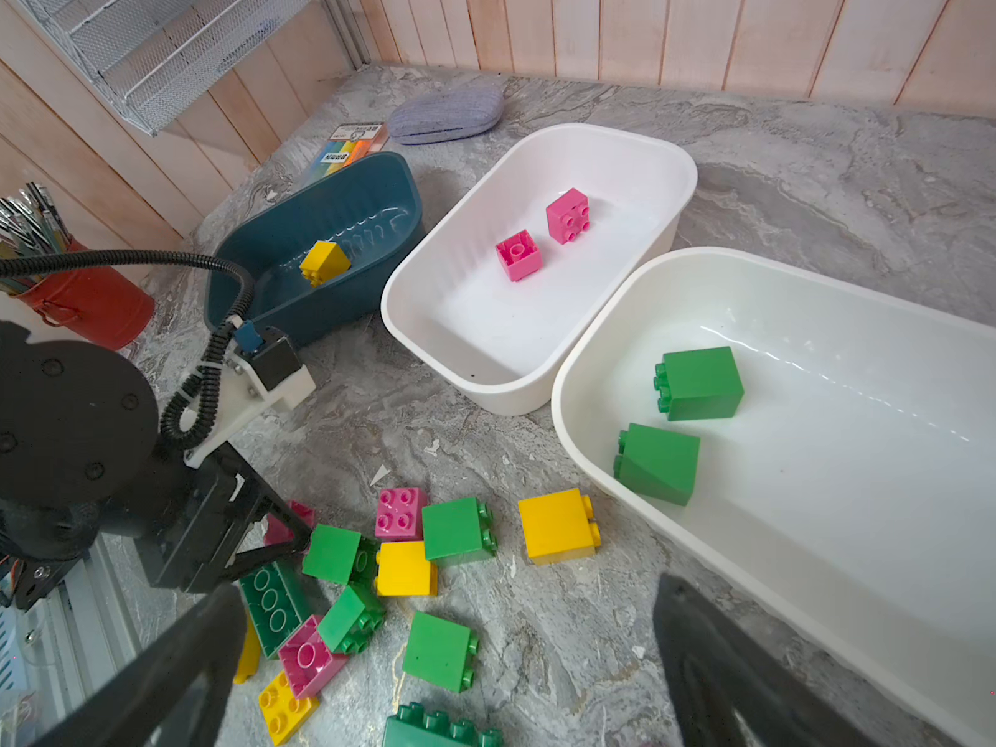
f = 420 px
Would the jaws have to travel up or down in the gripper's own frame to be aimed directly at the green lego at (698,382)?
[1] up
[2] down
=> 2
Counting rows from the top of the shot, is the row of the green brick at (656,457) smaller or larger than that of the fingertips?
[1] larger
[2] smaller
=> 2
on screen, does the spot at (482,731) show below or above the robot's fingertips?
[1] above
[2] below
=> 2
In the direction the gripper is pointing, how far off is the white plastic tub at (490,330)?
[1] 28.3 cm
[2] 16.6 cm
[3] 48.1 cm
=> 1
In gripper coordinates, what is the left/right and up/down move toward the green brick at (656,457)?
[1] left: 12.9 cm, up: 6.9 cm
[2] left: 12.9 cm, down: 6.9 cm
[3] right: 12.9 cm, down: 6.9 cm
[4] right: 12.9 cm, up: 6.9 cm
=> 3
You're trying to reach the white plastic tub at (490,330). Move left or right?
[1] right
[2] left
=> 1
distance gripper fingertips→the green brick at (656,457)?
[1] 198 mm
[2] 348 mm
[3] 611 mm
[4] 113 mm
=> 1
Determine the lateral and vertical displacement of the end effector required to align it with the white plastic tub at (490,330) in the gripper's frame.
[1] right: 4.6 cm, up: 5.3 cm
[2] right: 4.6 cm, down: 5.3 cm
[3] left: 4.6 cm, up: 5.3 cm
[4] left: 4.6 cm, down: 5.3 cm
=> 2
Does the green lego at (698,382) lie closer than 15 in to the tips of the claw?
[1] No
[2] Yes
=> 2
